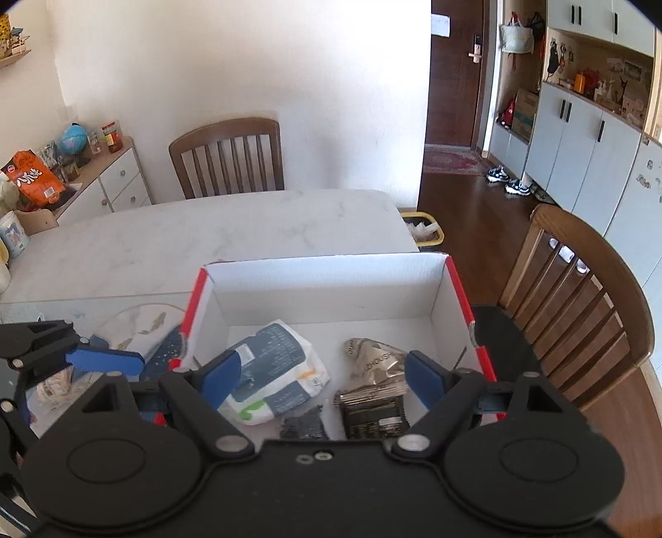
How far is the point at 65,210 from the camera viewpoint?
71.5cm

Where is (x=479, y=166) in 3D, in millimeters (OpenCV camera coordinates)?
(1388, -1053, 2366)

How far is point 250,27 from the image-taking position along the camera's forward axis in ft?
2.645

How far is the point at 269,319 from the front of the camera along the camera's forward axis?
389 millimetres

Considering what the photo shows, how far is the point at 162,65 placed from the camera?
0.865m

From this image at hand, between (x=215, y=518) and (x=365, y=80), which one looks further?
(x=365, y=80)

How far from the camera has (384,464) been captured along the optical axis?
0.163 ft

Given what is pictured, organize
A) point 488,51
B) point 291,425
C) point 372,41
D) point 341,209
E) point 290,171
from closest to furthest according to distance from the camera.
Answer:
1. point 291,425
2. point 341,209
3. point 372,41
4. point 290,171
5. point 488,51

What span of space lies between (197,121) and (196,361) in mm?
1150

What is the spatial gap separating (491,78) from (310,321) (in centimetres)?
288.2

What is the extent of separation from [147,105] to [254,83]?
0.473 meters

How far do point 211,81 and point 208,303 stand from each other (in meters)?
1.066

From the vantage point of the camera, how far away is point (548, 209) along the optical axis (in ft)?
1.840

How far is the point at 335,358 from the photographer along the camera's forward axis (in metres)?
0.358

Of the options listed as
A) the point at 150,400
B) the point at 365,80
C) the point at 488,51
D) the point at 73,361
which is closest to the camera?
the point at 150,400

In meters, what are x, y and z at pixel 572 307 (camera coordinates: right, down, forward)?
(1.250, 0.115, 1.179)

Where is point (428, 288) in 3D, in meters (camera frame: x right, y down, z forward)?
(0.124, 0.005, 0.355)

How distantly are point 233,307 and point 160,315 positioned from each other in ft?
0.481

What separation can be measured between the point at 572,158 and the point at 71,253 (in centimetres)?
246.2

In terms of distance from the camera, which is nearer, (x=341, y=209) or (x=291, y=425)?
(x=291, y=425)

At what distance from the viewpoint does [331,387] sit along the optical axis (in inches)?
13.05

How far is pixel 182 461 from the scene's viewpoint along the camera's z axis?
4.6 cm

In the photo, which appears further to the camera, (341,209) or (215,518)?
(341,209)
